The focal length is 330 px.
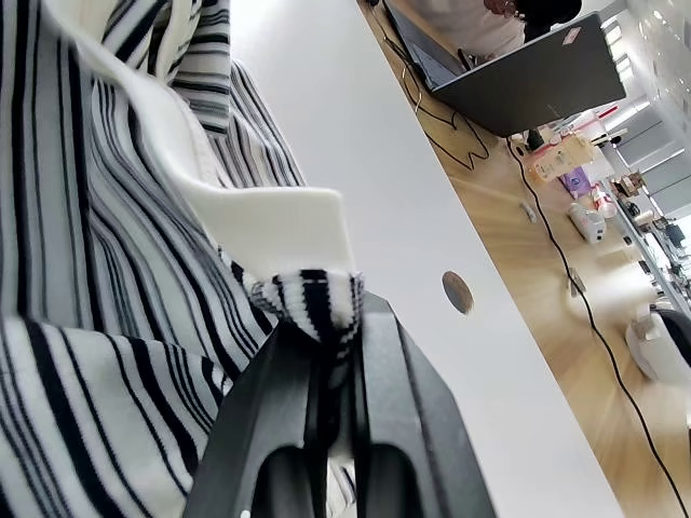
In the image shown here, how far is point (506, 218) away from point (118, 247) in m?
0.575

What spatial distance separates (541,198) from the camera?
2.635 feet

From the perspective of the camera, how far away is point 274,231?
0.067 meters

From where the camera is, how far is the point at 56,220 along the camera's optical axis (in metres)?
0.138

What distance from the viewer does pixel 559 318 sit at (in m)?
0.506

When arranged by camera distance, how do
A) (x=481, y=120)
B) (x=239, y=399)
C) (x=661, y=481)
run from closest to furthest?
(x=239, y=399), (x=661, y=481), (x=481, y=120)

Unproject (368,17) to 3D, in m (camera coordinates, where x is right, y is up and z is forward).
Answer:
(0.043, 0.454, 0.570)

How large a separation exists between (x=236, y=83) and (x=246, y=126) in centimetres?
5.1

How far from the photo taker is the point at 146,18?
13.5cm

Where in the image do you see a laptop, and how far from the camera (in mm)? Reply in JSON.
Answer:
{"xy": [530, 86], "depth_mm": 578}

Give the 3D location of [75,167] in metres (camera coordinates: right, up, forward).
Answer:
(-0.118, 0.049, 0.143)

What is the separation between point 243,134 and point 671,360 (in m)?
0.854

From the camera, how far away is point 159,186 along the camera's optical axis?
14.2 cm

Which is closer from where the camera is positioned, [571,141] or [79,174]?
[79,174]

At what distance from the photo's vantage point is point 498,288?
0.403 meters

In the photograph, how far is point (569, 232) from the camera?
816 millimetres

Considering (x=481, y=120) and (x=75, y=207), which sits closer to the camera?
(x=75, y=207)

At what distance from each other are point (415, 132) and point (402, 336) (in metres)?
0.457
